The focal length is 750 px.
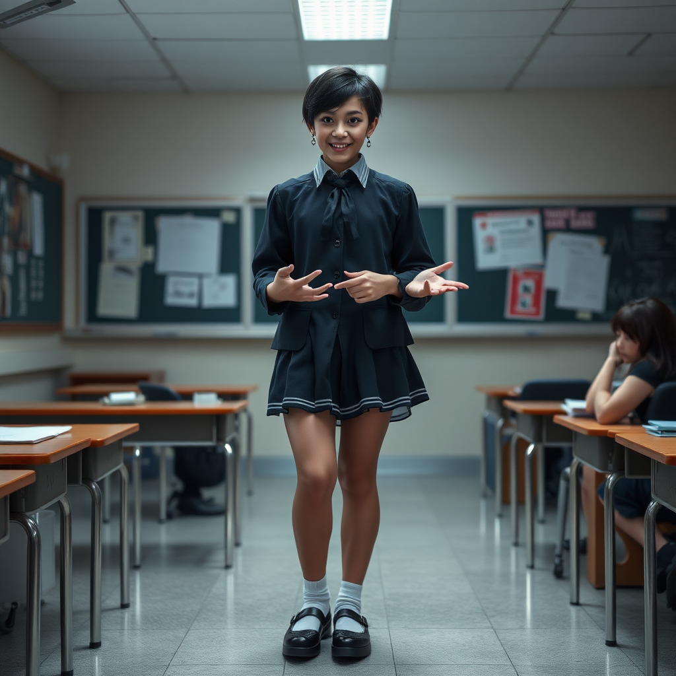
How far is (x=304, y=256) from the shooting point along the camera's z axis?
2.05 m

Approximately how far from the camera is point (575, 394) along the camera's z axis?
3.80 m

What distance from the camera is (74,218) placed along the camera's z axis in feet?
17.9

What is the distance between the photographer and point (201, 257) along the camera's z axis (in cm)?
545

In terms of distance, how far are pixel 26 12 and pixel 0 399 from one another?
85.3 inches

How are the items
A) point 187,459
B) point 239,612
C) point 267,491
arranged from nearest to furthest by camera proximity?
point 239,612, point 187,459, point 267,491

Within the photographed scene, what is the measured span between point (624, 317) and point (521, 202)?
2.92 m

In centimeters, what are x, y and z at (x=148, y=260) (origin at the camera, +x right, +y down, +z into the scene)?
(-137, -56, 544)

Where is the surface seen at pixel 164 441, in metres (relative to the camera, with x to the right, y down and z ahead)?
(-0.70, 0.41, 3.02)

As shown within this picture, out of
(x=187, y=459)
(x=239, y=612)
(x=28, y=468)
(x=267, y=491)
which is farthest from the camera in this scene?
(x=267, y=491)

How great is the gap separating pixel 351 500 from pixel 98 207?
403 centimetres

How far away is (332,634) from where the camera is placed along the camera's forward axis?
2.15 metres

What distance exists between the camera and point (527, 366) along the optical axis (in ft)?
18.0

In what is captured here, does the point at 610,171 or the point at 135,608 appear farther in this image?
the point at 610,171

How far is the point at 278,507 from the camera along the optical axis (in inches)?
172

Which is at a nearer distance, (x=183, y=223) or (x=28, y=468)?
(x=28, y=468)

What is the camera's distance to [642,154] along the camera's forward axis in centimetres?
542

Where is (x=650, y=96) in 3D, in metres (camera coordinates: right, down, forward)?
(2.25, -1.74, 5.42)

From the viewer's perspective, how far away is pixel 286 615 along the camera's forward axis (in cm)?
252

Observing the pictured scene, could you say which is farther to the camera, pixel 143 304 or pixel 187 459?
pixel 143 304

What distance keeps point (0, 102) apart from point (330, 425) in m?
3.60

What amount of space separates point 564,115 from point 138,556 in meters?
4.22

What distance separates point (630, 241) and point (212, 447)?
3.34m
